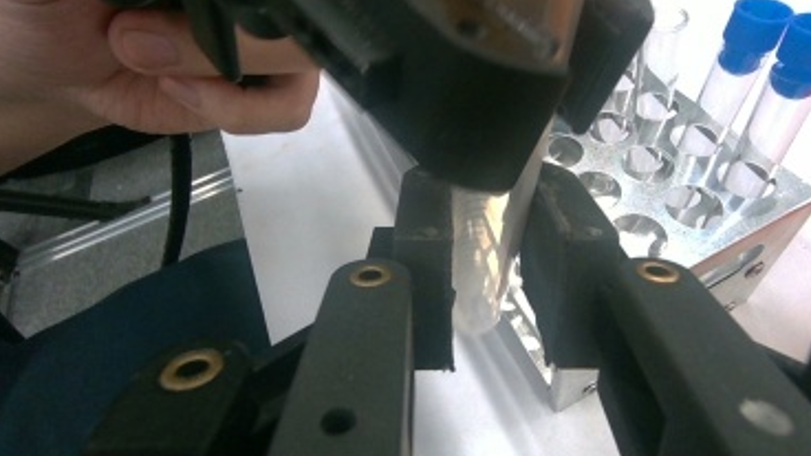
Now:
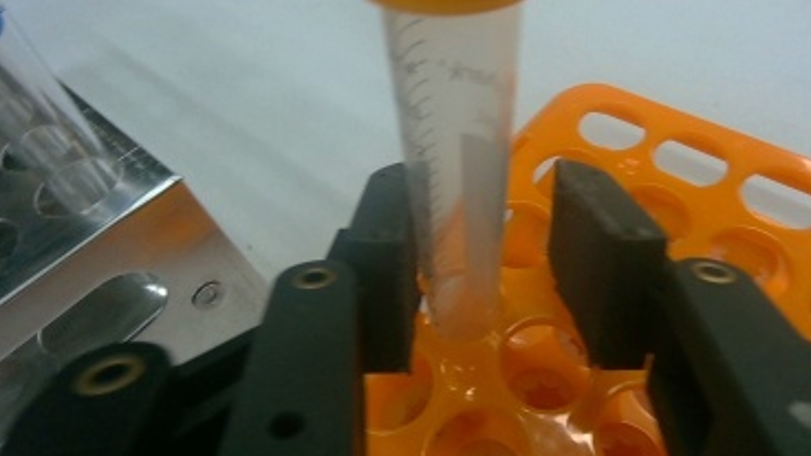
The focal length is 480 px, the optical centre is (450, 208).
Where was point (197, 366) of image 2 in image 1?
on the gripper
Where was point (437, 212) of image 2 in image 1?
moved
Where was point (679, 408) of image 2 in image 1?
on the gripper
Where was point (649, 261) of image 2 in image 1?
on the gripper
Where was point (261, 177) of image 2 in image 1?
hidden
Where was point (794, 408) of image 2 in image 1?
on the gripper
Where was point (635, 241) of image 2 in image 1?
on the gripper
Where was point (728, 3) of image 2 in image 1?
out of view
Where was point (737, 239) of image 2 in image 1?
out of view
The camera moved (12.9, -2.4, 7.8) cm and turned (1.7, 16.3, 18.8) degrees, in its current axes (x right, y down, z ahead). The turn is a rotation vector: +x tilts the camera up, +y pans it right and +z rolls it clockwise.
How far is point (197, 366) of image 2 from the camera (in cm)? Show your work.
Match in image 1: it moves with the camera, so can't triangulate
Depth ≈ 6.5 cm
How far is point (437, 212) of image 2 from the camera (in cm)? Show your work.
Match in image 1: it moved, so can't triangulate
Depth ≈ 7.0 cm
